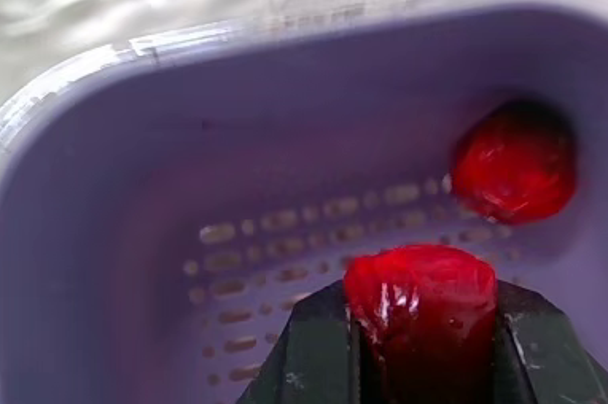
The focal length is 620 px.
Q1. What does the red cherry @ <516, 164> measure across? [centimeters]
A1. around 2.9 cm

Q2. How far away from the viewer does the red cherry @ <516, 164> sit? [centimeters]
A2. around 15.0 cm

